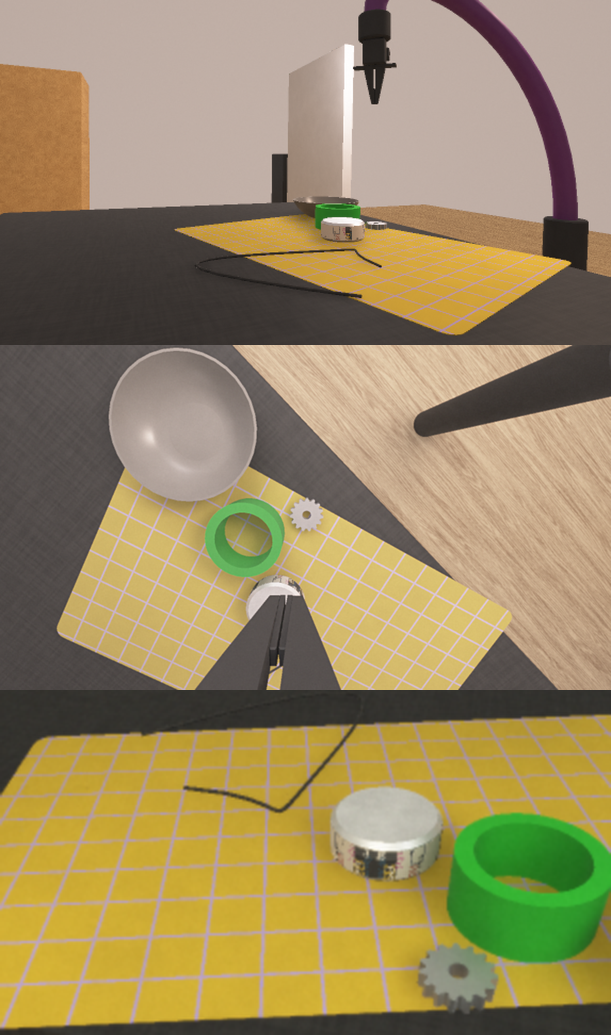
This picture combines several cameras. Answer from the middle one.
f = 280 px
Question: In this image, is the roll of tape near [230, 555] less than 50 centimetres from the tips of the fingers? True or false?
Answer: true

